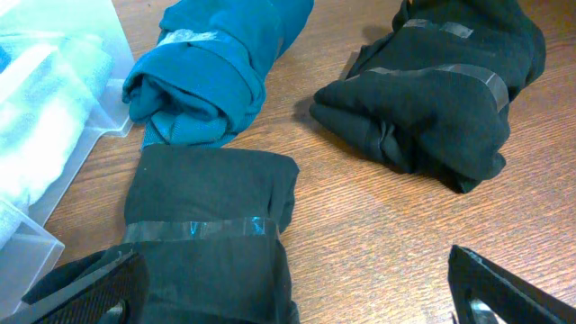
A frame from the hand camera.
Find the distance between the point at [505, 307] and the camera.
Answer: The point at [505, 307] sits about 0.064 meters away.
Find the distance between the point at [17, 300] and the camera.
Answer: The point at [17, 300] sits about 0.189 meters away.
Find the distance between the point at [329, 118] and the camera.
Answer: The point at [329, 118] sits about 0.248 meters away.
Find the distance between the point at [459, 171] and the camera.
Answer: The point at [459, 171] sits about 0.209 meters away.
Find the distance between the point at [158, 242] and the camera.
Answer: The point at [158, 242] sits about 0.168 meters away.
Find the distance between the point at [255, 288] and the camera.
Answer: The point at [255, 288] sits about 0.155 meters away.
